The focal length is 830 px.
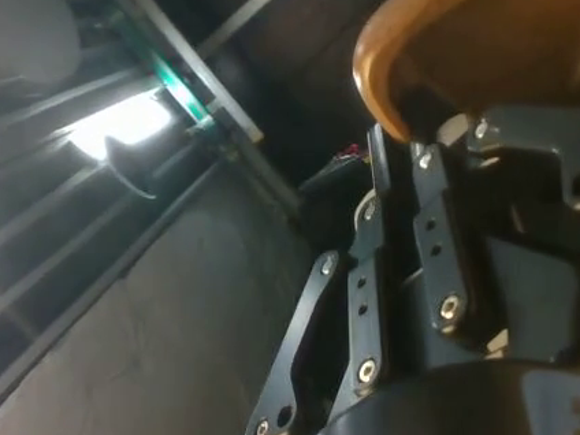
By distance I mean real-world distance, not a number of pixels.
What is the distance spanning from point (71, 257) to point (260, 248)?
4.376 ft

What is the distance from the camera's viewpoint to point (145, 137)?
409.9 centimetres

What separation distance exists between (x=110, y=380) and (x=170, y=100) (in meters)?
2.230

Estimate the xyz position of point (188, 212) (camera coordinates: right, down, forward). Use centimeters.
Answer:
(-47.4, -2.2, 388.9)

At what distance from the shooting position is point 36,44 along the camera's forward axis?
146.23 inches

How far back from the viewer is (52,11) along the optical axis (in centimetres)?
399.0

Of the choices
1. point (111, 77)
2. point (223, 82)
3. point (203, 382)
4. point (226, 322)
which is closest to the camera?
point (203, 382)

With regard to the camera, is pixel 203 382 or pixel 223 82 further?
pixel 223 82

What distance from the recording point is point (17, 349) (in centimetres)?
259.1

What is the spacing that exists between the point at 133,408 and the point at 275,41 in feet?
8.670

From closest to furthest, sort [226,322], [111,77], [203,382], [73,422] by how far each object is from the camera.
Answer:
[73,422], [203,382], [226,322], [111,77]

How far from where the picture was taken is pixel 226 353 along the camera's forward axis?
133.51 inches

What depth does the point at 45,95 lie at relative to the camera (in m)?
3.696

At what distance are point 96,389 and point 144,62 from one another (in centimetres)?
240.7

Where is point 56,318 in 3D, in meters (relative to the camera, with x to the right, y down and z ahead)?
(-0.776, 0.336, 2.800)

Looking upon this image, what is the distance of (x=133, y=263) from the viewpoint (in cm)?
328.6

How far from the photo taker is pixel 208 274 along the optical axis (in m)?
3.676

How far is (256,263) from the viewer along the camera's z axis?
411.5cm

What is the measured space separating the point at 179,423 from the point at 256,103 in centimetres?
245.7

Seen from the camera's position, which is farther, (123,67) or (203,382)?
(123,67)

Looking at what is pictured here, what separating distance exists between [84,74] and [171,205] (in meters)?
0.843

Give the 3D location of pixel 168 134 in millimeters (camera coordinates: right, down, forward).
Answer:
(-635, -434, 4415)

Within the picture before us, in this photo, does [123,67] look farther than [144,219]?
Yes
